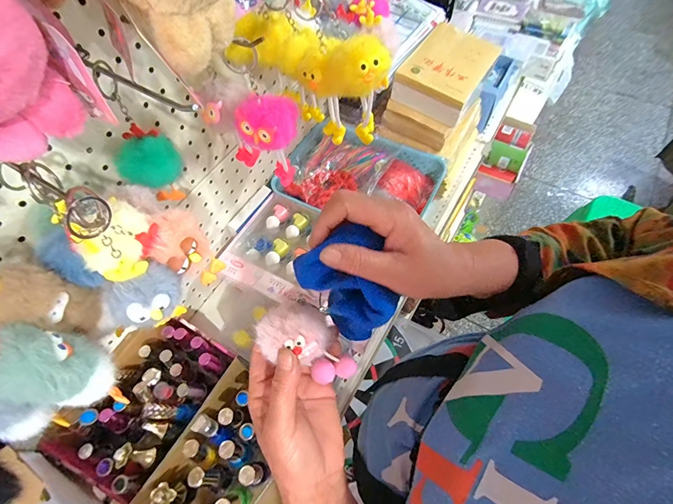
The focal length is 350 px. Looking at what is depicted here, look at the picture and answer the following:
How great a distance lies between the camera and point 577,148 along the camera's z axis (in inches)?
68.28

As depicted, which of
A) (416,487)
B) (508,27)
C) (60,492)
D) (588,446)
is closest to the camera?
(588,446)

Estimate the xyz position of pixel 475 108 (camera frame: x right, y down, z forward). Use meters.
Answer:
(0.278, -0.288, 0.706)

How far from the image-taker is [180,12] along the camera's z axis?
0.160 metres

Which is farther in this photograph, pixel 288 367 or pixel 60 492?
pixel 60 492

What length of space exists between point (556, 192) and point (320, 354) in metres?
1.681

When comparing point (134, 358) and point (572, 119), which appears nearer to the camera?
point (134, 358)

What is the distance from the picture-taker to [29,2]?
0.201 metres

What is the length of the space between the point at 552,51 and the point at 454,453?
91.3cm

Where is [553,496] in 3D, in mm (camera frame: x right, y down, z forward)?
(119, 134, 193)

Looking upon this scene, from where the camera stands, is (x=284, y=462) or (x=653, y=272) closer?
(x=653, y=272)

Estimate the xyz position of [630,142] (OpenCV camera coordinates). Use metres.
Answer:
(1.446, -0.538, 1.735)

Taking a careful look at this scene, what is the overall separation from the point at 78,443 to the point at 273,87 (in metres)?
0.554

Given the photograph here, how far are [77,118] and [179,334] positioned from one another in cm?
40.4

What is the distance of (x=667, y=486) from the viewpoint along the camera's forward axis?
16.1 centimetres

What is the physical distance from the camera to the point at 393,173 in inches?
24.80

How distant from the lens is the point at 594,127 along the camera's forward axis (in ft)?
5.892

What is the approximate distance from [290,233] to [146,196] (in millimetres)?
278

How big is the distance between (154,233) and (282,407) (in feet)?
0.562

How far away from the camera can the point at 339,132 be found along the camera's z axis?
0.433m

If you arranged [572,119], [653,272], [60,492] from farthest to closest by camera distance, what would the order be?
1. [572,119]
2. [60,492]
3. [653,272]

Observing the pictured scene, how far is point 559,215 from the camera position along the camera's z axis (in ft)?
4.986

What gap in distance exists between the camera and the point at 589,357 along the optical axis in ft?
0.738
